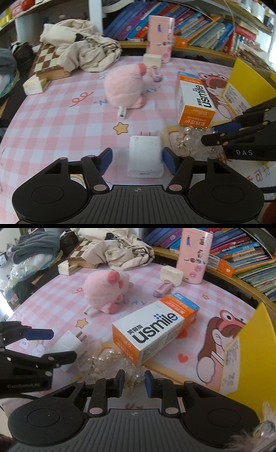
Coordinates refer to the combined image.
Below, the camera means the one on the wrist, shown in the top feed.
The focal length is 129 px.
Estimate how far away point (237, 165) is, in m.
0.167
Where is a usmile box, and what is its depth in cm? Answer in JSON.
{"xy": [194, 101], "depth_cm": 18.3}
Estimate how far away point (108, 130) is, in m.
0.213
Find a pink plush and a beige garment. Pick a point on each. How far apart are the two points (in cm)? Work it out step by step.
Pink plush: pixel (125, 87), depth ~ 20.1 cm
Beige garment: pixel (84, 46), depth ~ 32.0 cm
Gap across the image ~ 22.0 cm
Depth gap = 32.0 - 20.1 = 11.9 cm
Total distance = sqrt(gap across the image**2 + depth gap**2) = sqrt(22.0**2 + 11.9**2) = 25.0 cm
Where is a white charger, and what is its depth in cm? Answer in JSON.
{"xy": [145, 156], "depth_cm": 13.5}
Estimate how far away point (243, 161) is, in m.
0.170
